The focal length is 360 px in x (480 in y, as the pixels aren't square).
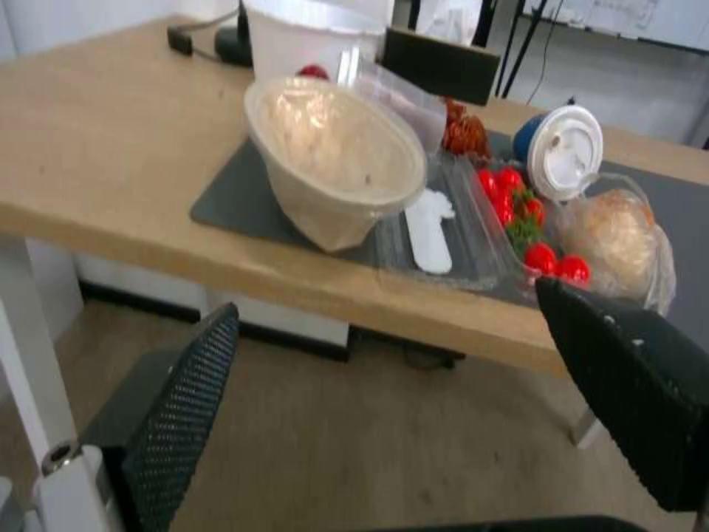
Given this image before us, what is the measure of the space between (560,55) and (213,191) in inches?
116.16

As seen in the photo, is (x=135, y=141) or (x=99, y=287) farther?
(x=99, y=287)

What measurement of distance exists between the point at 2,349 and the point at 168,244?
36.3 cm

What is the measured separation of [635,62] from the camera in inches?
98.91

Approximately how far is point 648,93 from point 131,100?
3.348 meters

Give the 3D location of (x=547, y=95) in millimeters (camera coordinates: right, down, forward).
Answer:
(1441, -996, 2660)

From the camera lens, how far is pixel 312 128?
361 millimetres

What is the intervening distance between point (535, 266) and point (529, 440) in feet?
3.187

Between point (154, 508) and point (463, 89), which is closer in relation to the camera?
point (154, 508)

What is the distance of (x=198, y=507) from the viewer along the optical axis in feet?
2.704

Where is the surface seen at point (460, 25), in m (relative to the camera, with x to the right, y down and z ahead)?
(0.202, -0.357, 0.683)

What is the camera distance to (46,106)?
384mm

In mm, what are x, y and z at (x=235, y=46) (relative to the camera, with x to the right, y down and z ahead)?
(-202, -287, 598)

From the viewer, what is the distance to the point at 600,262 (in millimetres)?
312

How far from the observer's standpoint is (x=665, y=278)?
0.302 m

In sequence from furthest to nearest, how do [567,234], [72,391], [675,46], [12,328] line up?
[675,46] > [72,391] > [12,328] > [567,234]

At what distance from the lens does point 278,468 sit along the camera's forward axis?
35.99 inches

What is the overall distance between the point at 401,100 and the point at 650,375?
39.1 centimetres

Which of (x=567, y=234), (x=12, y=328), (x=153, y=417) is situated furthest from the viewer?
(x=12, y=328)

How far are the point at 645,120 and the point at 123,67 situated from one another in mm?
3379

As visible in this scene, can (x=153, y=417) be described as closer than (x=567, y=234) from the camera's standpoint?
Yes

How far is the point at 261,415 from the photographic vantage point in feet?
3.282

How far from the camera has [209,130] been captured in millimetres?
417
